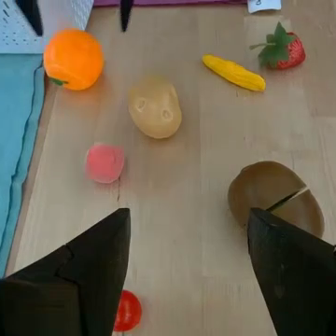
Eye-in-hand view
**Between the brown kiwi at (275,197) and the potato at (154,107), how much farther out is the latter? Use millimeters.**
roughly 48 mm

**Looking at this photo, what's the depth of the strawberry at (280,51)? Use millimeters.**
roughly 266 mm

**the depth at the spot at pixel (161,175)? Use millimeters.**
roughly 245 mm

**From where this photo was taken, how far away is the spot at pixel (168,306)? Use millimeters.**
roughly 202 mm

**Which is closer to where the photo was taken from, the spot at pixel (267,268) or the spot at pixel (286,75)?**
the spot at pixel (267,268)

**Is distance camera to the spot at pixel (190,153) smaller than 200 mm? Answer yes or no.**
no

